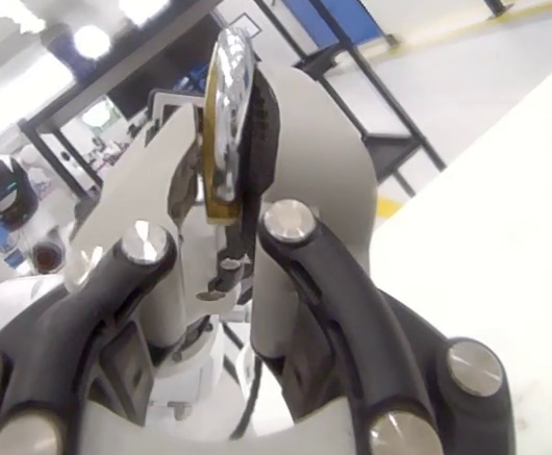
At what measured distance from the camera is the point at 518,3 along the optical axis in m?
3.063

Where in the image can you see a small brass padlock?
(224, 127)

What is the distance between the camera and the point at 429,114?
2.876 meters

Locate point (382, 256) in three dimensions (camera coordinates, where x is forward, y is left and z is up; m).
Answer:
(0.624, -0.125, -0.032)

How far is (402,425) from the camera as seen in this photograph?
2.82 inches

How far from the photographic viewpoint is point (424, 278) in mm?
536

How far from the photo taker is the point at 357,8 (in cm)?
427.0

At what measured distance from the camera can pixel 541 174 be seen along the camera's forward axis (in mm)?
520

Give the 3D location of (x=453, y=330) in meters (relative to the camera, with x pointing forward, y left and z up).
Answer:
(0.458, -0.148, -0.084)

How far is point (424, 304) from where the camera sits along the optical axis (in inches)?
20.07

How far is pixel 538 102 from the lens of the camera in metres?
0.619
